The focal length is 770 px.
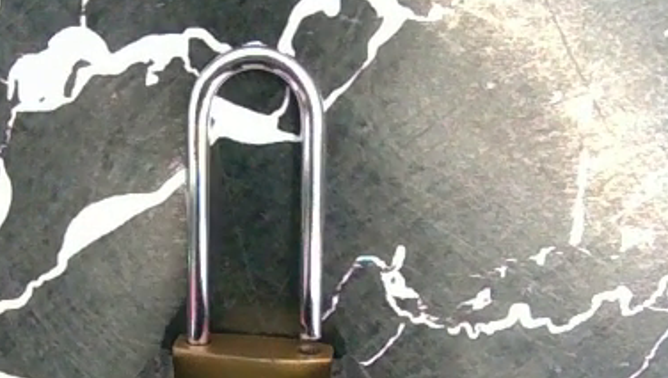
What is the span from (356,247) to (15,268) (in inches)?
2.63

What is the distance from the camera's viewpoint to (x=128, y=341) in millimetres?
149

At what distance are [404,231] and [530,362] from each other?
0.036 metres

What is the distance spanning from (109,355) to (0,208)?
36 mm

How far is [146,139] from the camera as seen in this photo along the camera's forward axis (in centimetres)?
14.1

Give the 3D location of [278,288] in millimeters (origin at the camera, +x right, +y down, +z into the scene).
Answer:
(-11, 19, 147)

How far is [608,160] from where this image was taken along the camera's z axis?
14.2 cm

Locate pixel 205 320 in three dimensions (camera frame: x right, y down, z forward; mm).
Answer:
(-25, 25, 145)

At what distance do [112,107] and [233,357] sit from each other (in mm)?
51

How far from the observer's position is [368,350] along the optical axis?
5.87 inches

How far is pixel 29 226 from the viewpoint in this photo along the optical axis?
0.474ft

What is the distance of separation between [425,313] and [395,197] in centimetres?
2.3

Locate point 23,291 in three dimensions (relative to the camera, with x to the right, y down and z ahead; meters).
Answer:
(-0.062, 0.020, 0.147)

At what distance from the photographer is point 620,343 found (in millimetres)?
148

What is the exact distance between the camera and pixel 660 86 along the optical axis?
13.9 cm

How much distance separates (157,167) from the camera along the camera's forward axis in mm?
142

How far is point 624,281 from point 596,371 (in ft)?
0.061

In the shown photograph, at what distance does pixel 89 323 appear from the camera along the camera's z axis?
0.486ft
